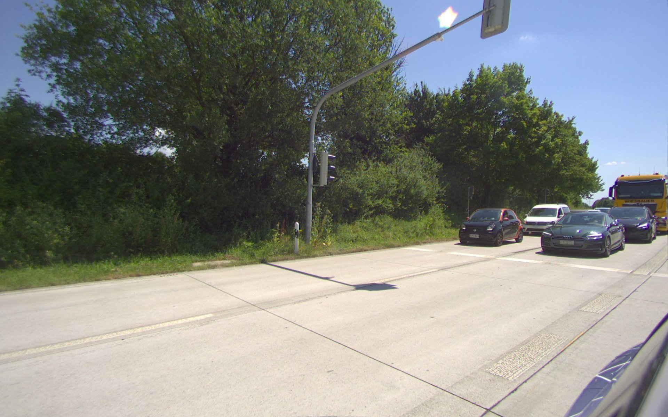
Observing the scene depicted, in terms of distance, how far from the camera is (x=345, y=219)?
17.0 meters

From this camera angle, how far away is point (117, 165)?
40.0 ft

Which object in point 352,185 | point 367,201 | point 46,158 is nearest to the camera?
point 46,158

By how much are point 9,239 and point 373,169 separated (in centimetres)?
1654

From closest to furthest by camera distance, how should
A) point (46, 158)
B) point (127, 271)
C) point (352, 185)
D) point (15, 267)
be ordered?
point (127, 271) → point (15, 267) → point (46, 158) → point (352, 185)

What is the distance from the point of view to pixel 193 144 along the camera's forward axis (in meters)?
13.9

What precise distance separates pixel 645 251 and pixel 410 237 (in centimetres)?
904

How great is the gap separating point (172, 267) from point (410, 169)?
1752 cm

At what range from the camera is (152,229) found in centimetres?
1195

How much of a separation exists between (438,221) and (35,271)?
17363mm

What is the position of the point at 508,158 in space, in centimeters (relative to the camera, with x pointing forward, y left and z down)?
(2437, -1259, -309)

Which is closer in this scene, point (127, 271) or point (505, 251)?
point (127, 271)

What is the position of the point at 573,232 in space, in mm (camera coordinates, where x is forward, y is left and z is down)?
(11014, -7790, 863)

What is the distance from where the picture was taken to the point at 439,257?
1062 cm

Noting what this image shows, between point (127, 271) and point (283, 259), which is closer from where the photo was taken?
point (127, 271)

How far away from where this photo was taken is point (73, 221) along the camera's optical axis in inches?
392

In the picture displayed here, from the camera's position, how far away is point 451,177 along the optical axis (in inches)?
1031

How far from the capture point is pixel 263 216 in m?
14.4

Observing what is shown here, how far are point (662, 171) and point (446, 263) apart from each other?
20165 millimetres

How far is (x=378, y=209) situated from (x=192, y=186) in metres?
9.91

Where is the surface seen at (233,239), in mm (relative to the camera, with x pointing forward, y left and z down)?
(12398, 3437, 1222)

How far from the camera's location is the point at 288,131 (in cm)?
1521

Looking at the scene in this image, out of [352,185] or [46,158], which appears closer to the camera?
[46,158]
